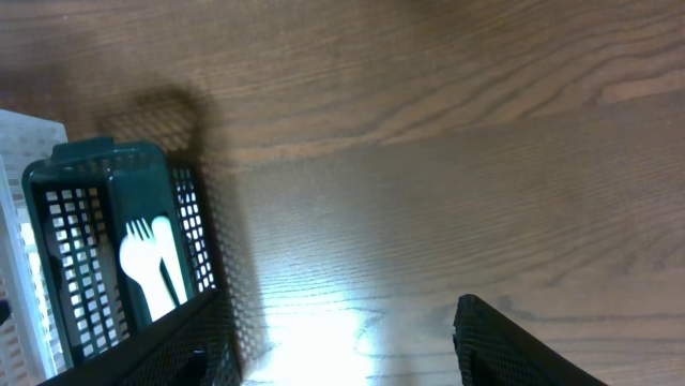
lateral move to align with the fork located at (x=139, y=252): Left: 8.6 inches
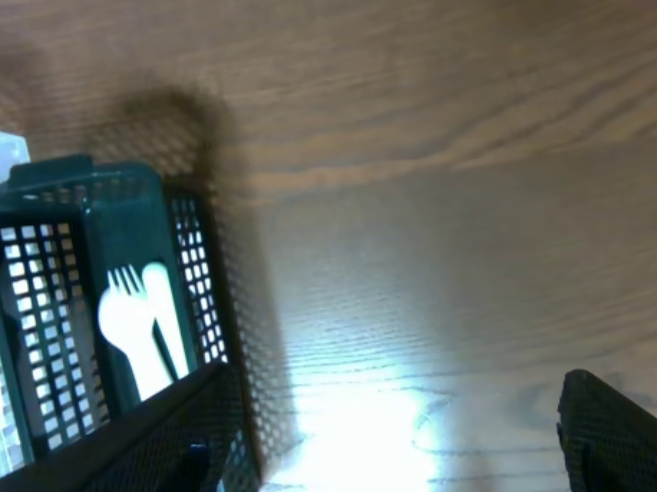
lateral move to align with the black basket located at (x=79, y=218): Left: 10.0 inches
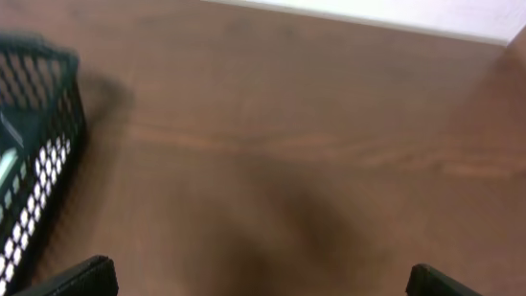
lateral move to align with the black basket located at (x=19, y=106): Left: 10.1 inches
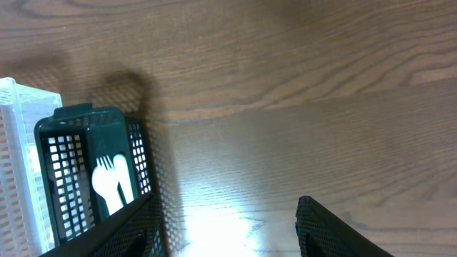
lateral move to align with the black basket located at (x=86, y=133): Left: 9.3 inches
